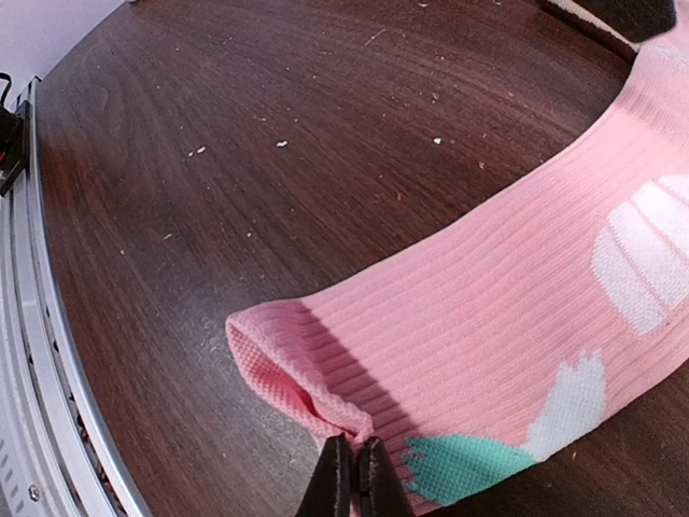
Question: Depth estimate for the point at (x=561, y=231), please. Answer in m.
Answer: It's 0.108 m away.

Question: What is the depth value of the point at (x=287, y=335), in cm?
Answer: It's about 10.9 cm away.

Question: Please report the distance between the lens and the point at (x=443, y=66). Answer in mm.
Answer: It's 163 mm away.

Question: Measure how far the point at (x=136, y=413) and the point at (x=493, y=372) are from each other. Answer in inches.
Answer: Estimated: 5.7 in.

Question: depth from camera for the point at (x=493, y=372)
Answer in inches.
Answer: 3.8 in or so.

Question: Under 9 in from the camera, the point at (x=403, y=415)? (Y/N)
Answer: Y

